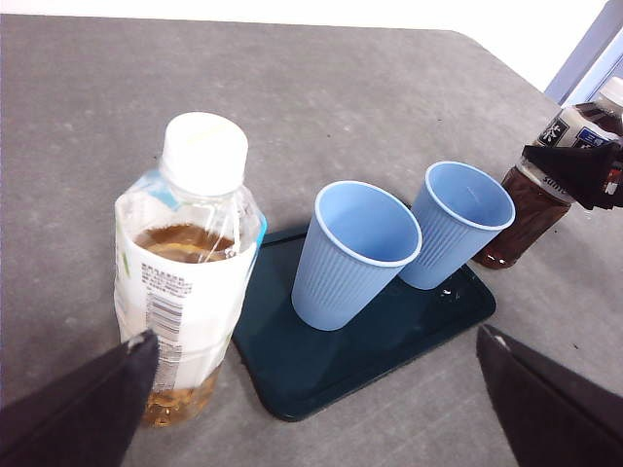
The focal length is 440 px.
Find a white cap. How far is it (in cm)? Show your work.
Pixel: (204, 153)
Edge pixels: (164, 148), (245, 160)
Span in pixels = √((245 - 164)² + (160 - 148)²) = 82 px
True span ≈ 2.9 cm
Depth = focal length × true span / span in pixels = 440 × 2.9 / 82 = 15.6 cm
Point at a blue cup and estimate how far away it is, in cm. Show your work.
Pixel: (364, 235)
Edge pixels: (292, 297), (395, 197)
Span in pixels = √((395 - 292)² + (297 - 197)²) = 144 px
True span ≈ 11.7 cm
Depth = focal length × true span / span in pixels = 440 × 11.7 / 144 = 35.8 cm
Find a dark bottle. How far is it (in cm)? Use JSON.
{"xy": [591, 124], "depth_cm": 36.5}
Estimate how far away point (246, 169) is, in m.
0.486
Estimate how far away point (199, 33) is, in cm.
65.2
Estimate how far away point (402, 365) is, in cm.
37.4
